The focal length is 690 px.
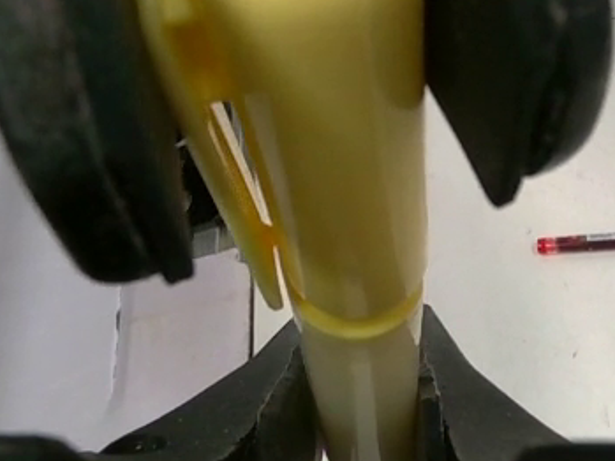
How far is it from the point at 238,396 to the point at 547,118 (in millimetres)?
66

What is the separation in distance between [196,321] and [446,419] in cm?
42.2

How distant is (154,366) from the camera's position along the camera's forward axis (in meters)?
0.494

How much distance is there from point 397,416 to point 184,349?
1.350 feet

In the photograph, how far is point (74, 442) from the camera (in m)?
0.499

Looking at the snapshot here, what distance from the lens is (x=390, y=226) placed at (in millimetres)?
61

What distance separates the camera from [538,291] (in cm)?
38.8

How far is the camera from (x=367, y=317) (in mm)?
72

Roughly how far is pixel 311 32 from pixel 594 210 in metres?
0.387

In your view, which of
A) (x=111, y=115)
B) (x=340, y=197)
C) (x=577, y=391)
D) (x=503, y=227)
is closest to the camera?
(x=111, y=115)

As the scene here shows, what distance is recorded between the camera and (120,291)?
0.543 m

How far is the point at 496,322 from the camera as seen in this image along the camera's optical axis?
391 millimetres

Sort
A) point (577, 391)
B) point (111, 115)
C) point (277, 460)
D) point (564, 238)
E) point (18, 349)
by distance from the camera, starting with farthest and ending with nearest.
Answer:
point (18, 349) → point (564, 238) → point (577, 391) → point (277, 460) → point (111, 115)

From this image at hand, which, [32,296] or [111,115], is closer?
[111,115]

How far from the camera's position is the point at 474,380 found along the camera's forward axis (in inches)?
3.89

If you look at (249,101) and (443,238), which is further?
(443,238)

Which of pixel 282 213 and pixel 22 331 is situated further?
pixel 22 331

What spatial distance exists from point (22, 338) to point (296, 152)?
0.571m

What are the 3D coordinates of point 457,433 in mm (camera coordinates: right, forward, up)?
(18, 79, -24)

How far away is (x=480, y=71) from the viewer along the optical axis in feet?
0.142

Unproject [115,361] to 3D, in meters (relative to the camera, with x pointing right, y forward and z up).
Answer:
(-0.136, 0.514, -0.094)

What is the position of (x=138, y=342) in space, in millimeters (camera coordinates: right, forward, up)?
(-119, 511, -80)
